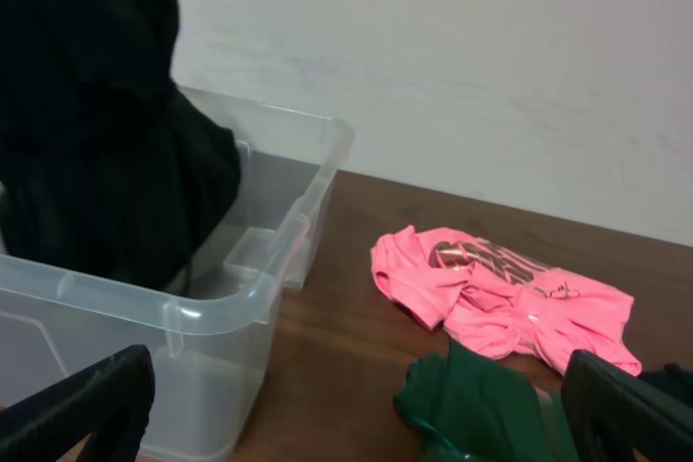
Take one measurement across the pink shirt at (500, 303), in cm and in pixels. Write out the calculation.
Physical span ≈ 22.2 cm
Edges: (373, 257), (628, 350)
Span in pixels = √((628 − 373)² + (350 − 257)²) = 271 px
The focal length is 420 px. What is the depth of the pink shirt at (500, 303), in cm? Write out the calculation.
Depth = focal length × physical span / span in pixels = 420 × 22.2 / 271 = 34.4 cm
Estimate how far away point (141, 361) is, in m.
0.091
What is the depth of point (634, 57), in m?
0.509
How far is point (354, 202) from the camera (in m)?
0.549
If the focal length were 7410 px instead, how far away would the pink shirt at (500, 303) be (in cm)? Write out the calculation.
Depth = focal length × physical span / span in pixels = 7410 × 22.2 / 271 = 607.0 cm
